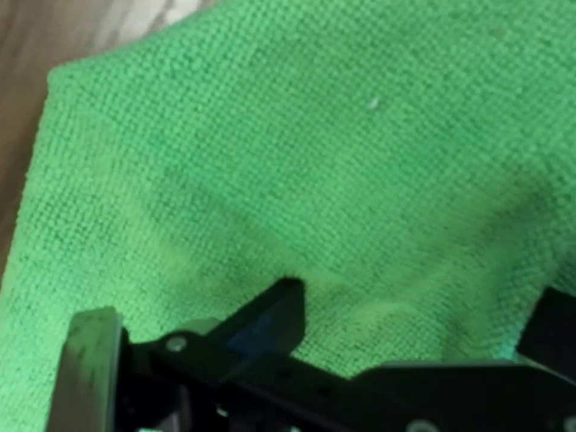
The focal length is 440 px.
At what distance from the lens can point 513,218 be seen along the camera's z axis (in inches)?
4.63

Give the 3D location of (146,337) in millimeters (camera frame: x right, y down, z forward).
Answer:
(-33, 28, 105)

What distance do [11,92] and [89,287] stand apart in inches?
2.62

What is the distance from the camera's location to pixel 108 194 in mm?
143

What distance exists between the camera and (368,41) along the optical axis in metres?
0.11

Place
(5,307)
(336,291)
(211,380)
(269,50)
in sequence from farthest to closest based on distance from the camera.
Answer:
1. (5,307)
2. (336,291)
3. (269,50)
4. (211,380)

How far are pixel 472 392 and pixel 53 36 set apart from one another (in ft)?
0.48

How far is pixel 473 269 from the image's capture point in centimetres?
12.7

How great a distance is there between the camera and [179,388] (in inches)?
3.88

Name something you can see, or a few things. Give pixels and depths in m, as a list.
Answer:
- towel (348, 155): 0.124 m

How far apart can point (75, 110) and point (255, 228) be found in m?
0.06

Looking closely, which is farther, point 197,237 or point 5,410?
point 5,410

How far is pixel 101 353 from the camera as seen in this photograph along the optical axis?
0.327 feet

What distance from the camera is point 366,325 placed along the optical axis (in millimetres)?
142

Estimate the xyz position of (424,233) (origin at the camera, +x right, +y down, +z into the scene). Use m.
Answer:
(0.040, 0.005, 0.127)

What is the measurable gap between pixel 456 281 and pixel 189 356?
7.9cm

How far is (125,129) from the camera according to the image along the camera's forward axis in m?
0.13

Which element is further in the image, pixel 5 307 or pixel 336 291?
pixel 5 307
